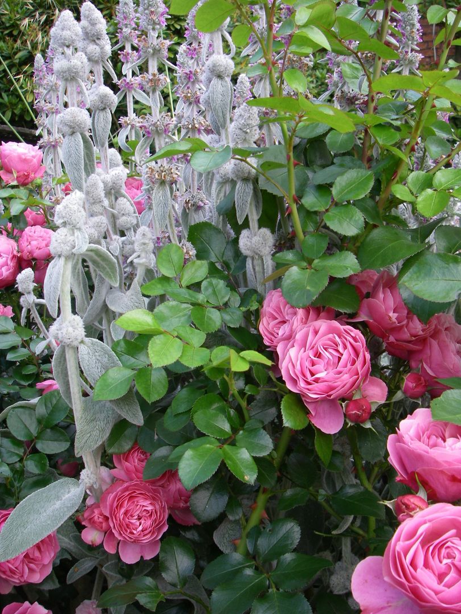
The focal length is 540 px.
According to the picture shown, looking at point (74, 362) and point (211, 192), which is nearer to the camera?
point (74, 362)

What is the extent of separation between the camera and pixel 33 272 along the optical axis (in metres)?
0.97

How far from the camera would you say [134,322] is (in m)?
0.53

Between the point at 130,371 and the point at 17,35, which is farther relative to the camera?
the point at 17,35

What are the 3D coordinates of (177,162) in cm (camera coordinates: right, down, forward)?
(-9, -25, 93)

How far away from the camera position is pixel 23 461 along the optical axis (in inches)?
28.8

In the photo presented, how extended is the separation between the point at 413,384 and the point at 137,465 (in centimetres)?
34

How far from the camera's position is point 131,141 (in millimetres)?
993

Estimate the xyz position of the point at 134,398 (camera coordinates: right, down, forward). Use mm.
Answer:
(-106, 101, 593)

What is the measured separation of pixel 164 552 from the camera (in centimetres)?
60

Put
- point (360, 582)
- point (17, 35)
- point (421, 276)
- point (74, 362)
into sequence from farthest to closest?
point (17, 35), point (74, 362), point (421, 276), point (360, 582)

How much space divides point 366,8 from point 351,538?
70 cm

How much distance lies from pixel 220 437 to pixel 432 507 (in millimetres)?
207

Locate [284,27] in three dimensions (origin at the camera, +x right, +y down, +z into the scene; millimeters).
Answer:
(61, -318, 610)

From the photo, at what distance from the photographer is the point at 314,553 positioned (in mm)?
657

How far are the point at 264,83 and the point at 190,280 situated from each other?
0.36 meters

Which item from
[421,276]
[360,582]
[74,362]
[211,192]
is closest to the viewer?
[360,582]

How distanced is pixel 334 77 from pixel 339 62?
70 millimetres

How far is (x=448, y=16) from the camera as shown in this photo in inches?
28.5

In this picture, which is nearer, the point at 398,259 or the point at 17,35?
the point at 398,259

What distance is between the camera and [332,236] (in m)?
0.66

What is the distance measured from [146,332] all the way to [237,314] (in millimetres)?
123

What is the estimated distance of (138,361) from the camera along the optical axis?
0.58 metres
